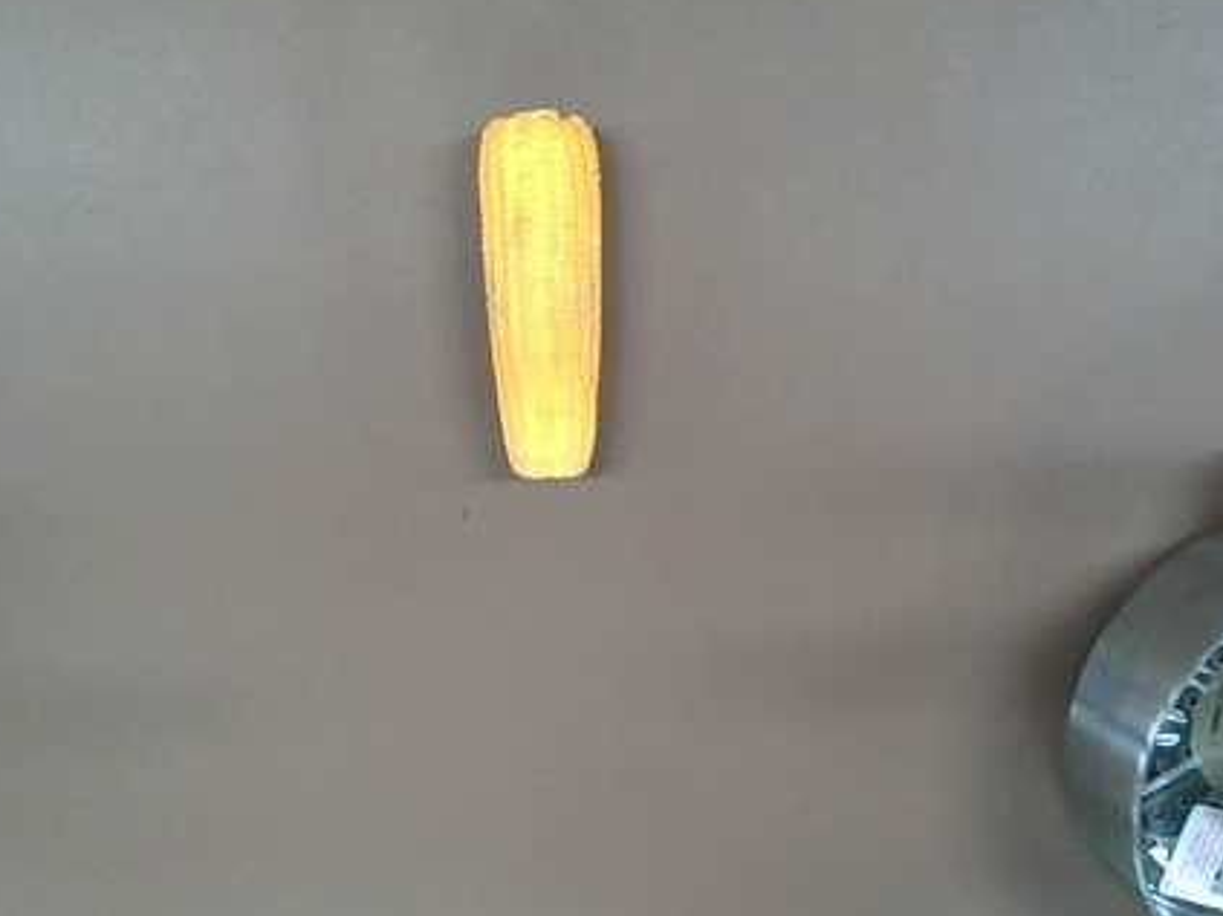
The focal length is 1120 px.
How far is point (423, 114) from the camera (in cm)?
48.9
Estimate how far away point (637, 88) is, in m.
0.488
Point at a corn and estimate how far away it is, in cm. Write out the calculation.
Pixel: (539, 163)
Opposite edges: (540, 111), (540, 478)
Apparent size = 478 − 111 = 367 px
True size ≈ 15.3 cm
Distance from the camera = focal length × true size / apparent size = 1120 × 15.3 / 367 = 46.7 cm
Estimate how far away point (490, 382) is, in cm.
52.2
